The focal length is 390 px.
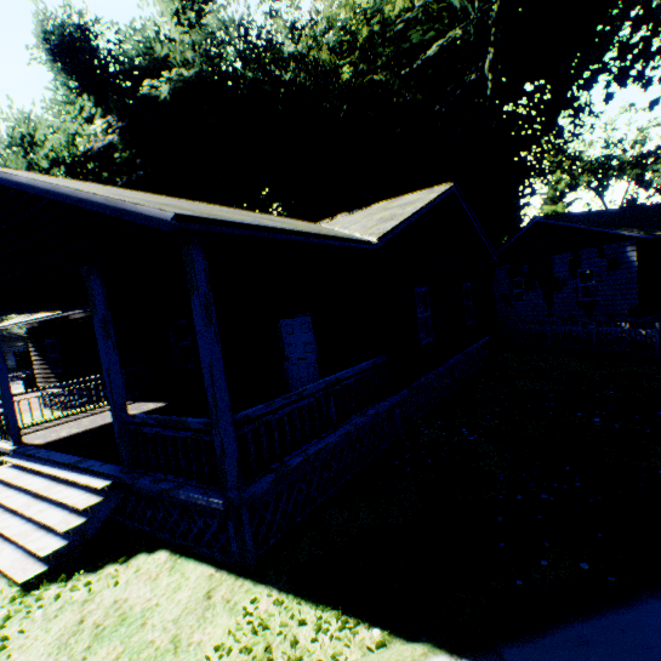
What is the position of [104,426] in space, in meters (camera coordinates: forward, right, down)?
(10.29, -6.03, 2.59)

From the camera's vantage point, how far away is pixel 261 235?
5.02 m

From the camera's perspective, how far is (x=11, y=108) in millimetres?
17139

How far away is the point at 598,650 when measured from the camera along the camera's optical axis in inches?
128

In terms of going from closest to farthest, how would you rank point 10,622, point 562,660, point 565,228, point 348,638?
point 562,660, point 348,638, point 10,622, point 565,228

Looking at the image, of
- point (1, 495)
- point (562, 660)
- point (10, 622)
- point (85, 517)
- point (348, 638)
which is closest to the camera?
point (562, 660)

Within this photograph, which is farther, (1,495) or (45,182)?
(1,495)

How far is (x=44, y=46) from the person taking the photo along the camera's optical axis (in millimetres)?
21251

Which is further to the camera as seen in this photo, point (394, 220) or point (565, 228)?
point (565, 228)

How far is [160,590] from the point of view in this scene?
4921 millimetres

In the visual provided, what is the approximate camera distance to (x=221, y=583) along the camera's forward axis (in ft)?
16.0

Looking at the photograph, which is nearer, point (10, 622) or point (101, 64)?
point (10, 622)

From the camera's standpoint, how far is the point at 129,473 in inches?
248

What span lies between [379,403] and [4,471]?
8246 mm

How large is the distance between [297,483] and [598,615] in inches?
157

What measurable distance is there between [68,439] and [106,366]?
4692 mm

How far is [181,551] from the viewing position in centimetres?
574

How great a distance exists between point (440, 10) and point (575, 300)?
47.5ft

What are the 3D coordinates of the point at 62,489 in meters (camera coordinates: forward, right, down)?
(6.79, -4.77, 2.84)

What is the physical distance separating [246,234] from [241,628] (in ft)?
14.7

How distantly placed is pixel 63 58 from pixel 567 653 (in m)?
28.3

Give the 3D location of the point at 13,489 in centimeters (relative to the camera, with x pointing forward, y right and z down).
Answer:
(765, -635, 321)

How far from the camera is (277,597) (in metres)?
4.43
